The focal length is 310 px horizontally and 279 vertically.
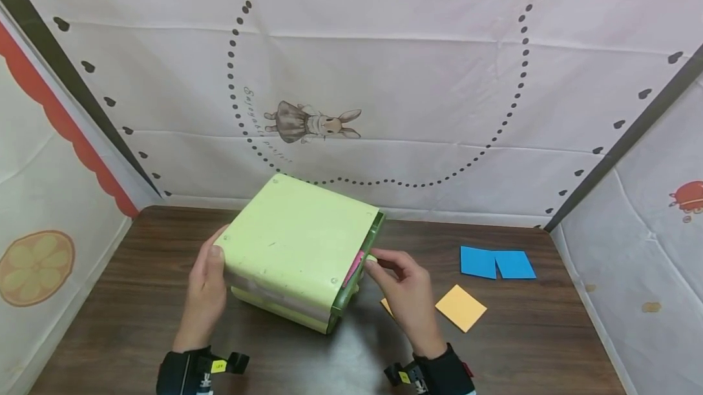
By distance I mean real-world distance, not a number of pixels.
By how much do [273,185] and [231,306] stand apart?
0.30 meters

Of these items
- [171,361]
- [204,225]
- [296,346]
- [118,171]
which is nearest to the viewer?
[171,361]

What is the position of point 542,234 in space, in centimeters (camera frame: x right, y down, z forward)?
(46.7, 10.2, 76.6)

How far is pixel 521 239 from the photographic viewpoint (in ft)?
2.46

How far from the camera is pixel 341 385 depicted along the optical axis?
52.6 centimetres

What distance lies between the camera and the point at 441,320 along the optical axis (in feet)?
1.99

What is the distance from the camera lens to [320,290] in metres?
0.42

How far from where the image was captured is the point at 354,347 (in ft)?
1.88

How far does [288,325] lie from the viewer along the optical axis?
1.925ft

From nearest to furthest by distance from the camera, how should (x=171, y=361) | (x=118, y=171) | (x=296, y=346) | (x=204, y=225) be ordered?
(x=171, y=361) < (x=296, y=346) < (x=118, y=171) < (x=204, y=225)

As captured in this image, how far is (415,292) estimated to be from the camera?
419 mm

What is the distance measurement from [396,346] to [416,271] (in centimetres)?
23.3

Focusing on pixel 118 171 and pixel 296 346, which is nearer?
pixel 296 346

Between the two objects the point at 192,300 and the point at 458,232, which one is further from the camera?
the point at 458,232

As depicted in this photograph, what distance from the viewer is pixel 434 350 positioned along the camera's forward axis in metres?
0.39

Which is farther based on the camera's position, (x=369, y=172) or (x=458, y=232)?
(x=458, y=232)

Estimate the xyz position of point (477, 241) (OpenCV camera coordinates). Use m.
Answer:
(0.297, 0.117, 0.739)

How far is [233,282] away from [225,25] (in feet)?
1.40

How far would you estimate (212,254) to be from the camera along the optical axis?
42.7 cm

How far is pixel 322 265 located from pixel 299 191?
0.15m

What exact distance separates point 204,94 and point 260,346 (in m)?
0.49

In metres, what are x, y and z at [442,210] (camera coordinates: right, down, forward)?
(0.215, 0.035, 0.741)

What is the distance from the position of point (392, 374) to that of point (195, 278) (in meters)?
0.31
